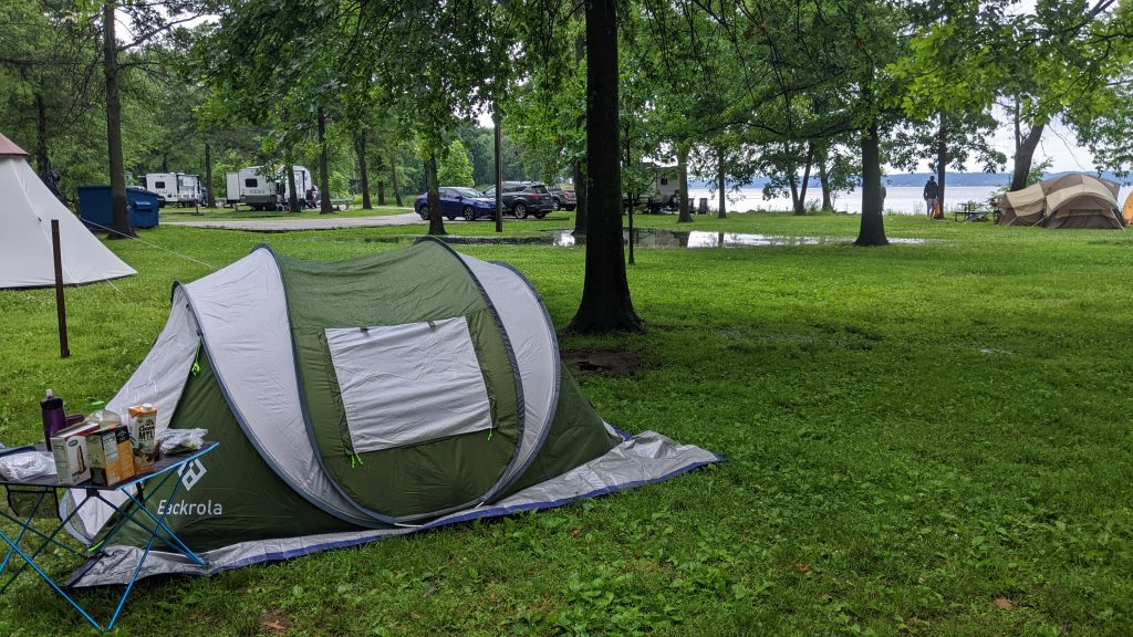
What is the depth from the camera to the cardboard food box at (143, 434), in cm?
355.9
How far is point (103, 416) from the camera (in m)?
3.465
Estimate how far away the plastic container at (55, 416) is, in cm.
358.8
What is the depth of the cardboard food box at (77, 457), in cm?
334.4
